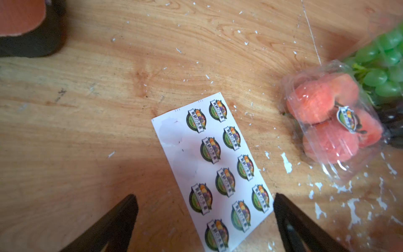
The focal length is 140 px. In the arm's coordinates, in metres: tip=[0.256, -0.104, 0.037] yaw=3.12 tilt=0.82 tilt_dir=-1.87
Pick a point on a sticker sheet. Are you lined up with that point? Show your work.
Sticker sheet: at (185, 153)
Going straight down, the gripper lands at: (195, 195)
Error right in the image ≈ -0.010 m
Error up in the image ≈ 0.032 m
Image right, in the arm's axes = (cos(yaw), sin(yaw)) = (cos(3.12), sin(3.12)) = (-1.000, 0.022)
Image up, in the arm's axes = (-sin(yaw), cos(yaw)) = (-0.022, -1.000)
Move = error right × image right + error up × image up = -0.010 × (-1.000, 0.022) + 0.032 × (-0.022, -1.000) = (0.009, -0.032) m
Target = tip + move = (0.256, -0.104) + (0.009, -0.032) = (0.265, -0.136) m
Length of the move = √(0.009² + (-0.032)²) = 0.033 m
Lined up (within 0.02 m)? 0.033 ≥ 0.02, so no
